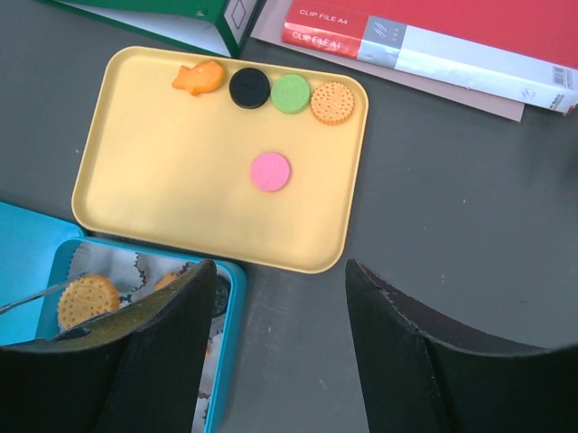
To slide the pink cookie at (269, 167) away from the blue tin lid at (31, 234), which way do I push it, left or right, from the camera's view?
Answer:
right
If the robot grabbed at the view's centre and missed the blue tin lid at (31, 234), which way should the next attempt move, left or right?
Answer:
left
